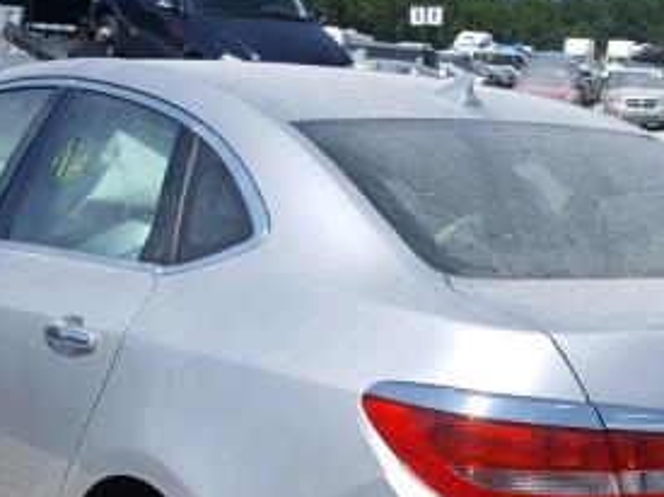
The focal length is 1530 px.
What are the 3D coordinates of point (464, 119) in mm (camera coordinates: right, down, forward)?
(317, -307, 3645)

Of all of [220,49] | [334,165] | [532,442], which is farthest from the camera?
[220,49]

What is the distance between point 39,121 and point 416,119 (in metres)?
1.03

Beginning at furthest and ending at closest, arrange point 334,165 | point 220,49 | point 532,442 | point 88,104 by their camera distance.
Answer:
point 220,49 > point 88,104 > point 334,165 > point 532,442

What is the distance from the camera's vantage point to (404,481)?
251cm

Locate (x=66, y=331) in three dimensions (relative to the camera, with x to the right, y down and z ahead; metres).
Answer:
(-0.57, 0.18, 3.33)

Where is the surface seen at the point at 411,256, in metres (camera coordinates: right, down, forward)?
(0.15, 0.02, 2.89)

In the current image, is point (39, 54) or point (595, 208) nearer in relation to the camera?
point (595, 208)

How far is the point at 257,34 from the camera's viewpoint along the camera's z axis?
15.9m

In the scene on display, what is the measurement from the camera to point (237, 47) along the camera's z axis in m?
15.6

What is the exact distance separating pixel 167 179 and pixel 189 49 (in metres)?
12.7

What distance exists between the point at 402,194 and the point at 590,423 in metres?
0.83

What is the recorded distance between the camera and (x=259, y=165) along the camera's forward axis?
3.19 m

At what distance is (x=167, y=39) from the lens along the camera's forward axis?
16161 millimetres

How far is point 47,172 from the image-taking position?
385 cm

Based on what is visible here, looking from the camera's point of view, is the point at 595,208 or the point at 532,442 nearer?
the point at 532,442

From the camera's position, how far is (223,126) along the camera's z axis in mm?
3351

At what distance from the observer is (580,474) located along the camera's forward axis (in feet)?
8.06

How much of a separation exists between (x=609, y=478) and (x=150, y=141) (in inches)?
59.4

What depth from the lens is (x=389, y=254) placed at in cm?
288

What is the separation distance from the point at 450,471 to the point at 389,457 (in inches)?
4.4

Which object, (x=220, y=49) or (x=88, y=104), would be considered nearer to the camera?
(x=88, y=104)

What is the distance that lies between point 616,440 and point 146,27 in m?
14.5
